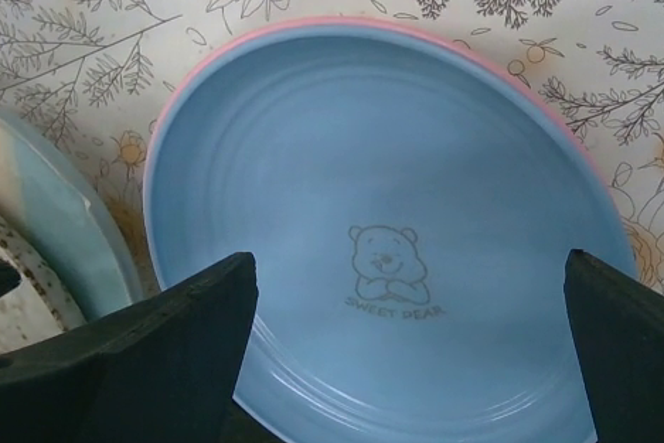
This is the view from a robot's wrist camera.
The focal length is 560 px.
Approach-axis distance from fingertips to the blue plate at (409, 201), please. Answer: 5.3 centimeters.
